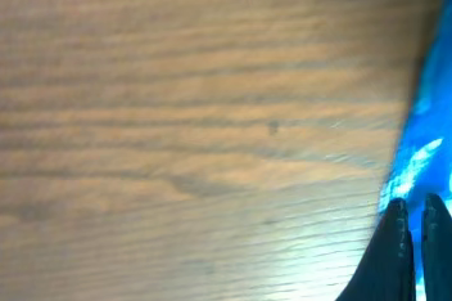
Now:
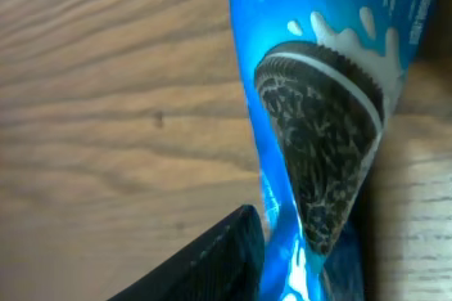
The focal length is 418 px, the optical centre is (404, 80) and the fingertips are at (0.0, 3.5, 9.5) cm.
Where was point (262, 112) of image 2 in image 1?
out of view
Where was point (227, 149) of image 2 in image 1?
[347, 153]
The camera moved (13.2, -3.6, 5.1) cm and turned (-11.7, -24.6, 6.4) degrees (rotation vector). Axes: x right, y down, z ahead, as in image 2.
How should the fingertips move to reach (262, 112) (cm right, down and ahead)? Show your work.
Match in image 1: out of view, so can't triangulate
Estimated depth ≈ 10.3 cm
Right of the camera = (x - centre x) × depth / focal length = (262 - 404) × 10.3 / 418 = -3.5 cm
Down from the camera = (y - centre y) × depth / focal length = (112 - 80) × 10.3 / 418 = 0.8 cm
Offset = (right, down, depth) - fingertips = (-3.5, 0.8, 10.3) - (0.0, 3.5, 9.5) = (-3.5, -2.7, 0.8) cm
Between the fingers? no
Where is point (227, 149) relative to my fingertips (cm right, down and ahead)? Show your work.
Match in image 1: (347, 153)
Lens distortion: small
Corrected for the turn = (347, 153) rotated by (11.7, 24.6, -6.4) degrees = (534, 62)
Shift in x = 534 - 227 = 307 px
Pixels from centre = 534 - 404 = 130 px
Depth = (focal length × move right - pixels from centre × move ahead) / shift = (418 × 13.2 - 130 × 5.1) / 307 = (5517.6 - 663) / 307 = 4854.6 / 307 = 15.8 cm
Right of the camera = (x - centre x) × depth / focal length = (227 - 404) × 15.8 / 418 = -6.7 cm
Down from the camera = (y - centre y) × depth / focal length = (149 - 80) × 15.8 / 418 = 2.6 cm
Offset = (right, down, depth) - fingertips = (-6.7, 2.6, 15.8) - (0.0, 3.5, 9.5) = (-6.7, -0.9, 6.3) cm
Between the fingers? no
